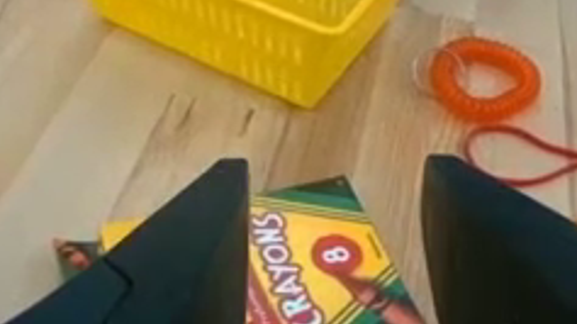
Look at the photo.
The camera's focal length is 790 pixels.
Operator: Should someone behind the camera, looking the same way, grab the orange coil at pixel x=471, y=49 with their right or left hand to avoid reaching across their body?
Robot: right
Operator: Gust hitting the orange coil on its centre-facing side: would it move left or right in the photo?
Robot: right
